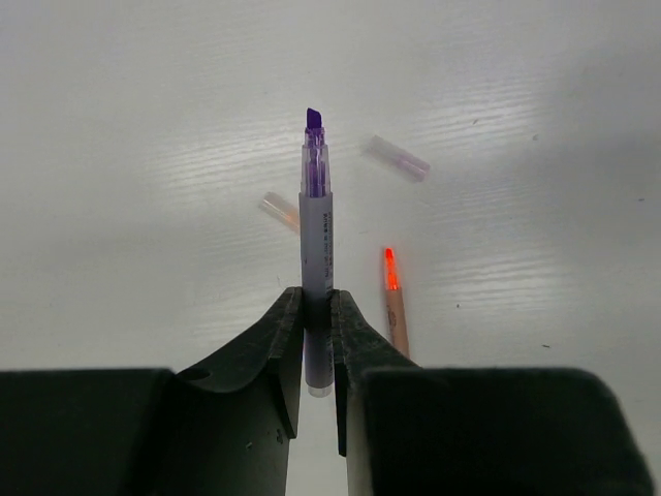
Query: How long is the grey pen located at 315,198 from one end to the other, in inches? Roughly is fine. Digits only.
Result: 4
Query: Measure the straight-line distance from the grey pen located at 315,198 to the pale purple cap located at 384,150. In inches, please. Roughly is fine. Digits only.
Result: 5
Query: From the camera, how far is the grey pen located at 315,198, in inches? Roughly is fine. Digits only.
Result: 5
